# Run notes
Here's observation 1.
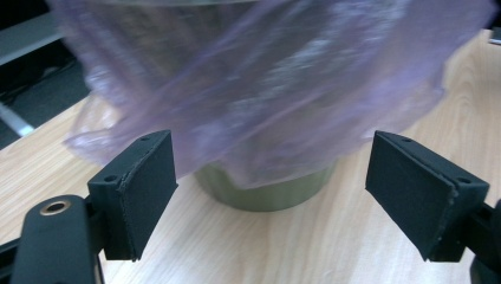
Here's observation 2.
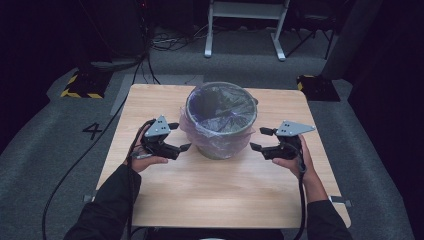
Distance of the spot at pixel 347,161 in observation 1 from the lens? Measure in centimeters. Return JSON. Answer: {"estimate_cm": 27.1}
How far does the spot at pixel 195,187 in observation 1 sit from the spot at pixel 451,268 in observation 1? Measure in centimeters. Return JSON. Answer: {"estimate_cm": 22.7}
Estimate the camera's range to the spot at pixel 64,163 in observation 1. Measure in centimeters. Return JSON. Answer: {"estimate_cm": 30.4}
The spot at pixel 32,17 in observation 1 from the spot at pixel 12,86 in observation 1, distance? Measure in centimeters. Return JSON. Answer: {"estimate_cm": 45.1}
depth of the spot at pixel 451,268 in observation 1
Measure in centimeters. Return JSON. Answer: {"estimate_cm": 19.5}
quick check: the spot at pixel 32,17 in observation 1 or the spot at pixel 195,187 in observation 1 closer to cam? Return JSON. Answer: {"estimate": "spot at pixel 195,187 in observation 1"}
